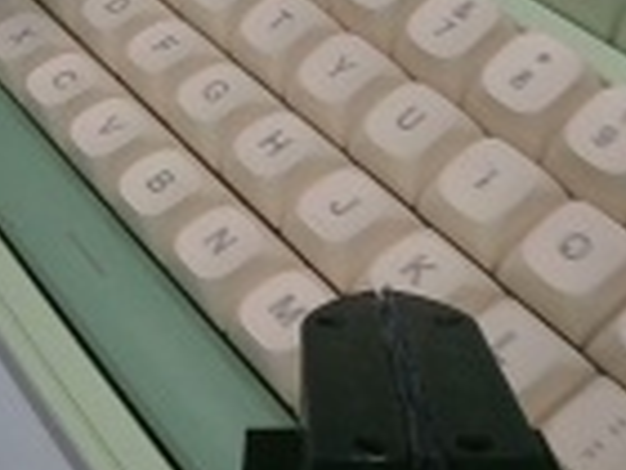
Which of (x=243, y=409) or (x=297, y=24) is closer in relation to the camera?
(x=243, y=409)

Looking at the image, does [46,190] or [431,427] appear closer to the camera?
[431,427]

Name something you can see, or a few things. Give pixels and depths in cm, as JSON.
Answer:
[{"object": "keyboard", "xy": [601, 109], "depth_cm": 15.6}]

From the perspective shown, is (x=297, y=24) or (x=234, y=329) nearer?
(x=234, y=329)

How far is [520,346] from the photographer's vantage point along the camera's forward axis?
13.9 cm

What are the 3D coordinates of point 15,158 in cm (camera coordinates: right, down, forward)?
(-5.7, -1.4, 18.7)

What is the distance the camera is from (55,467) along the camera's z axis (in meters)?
0.18

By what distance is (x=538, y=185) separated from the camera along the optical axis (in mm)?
153

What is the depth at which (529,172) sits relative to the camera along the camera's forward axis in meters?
0.15

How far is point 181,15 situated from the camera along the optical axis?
0.21m

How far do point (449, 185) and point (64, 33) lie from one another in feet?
0.32

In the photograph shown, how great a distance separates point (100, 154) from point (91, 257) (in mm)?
23

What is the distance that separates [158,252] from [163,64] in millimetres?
43

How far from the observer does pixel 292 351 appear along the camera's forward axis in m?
0.15

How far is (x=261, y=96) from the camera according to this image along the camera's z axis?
0.596 ft

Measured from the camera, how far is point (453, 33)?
6.83 inches

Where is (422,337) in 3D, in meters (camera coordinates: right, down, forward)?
(0.010, 0.009, 0.086)

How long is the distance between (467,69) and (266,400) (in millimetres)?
68
